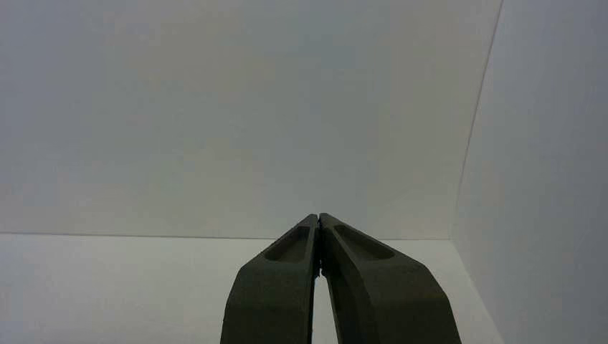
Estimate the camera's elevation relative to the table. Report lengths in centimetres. 44.1 cm
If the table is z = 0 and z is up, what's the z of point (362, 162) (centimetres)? 18.6 cm
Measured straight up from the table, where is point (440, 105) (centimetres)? 29.2 cm
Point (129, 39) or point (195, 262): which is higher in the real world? Point (129, 39)
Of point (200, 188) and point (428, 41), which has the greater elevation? Point (428, 41)
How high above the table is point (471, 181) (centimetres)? 16.0 cm
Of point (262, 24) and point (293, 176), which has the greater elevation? Point (262, 24)
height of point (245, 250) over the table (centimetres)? 0.0 cm
